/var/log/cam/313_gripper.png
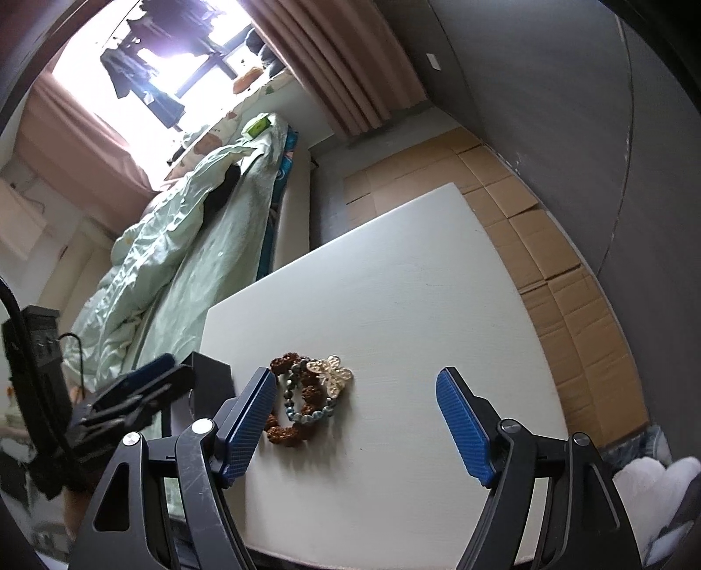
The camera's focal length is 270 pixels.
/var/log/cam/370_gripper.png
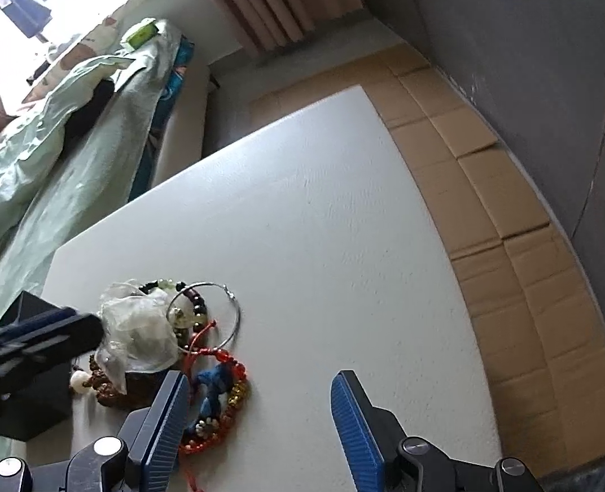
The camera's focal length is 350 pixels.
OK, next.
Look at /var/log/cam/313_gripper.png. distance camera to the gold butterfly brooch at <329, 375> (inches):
9.1
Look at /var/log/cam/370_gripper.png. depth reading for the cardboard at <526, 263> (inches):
22.2
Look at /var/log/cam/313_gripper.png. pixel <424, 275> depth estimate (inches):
9.5
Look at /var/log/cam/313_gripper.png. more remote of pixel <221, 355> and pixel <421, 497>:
pixel <221, 355>
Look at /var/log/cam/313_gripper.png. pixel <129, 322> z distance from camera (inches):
28.3
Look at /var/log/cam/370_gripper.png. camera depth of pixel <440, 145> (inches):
31.7
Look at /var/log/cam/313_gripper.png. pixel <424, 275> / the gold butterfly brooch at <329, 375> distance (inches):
4.9
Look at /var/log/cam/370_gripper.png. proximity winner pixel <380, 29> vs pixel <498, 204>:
pixel <498, 204>
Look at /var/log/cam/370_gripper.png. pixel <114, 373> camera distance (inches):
7.3
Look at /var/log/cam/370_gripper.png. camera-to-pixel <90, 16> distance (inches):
62.1
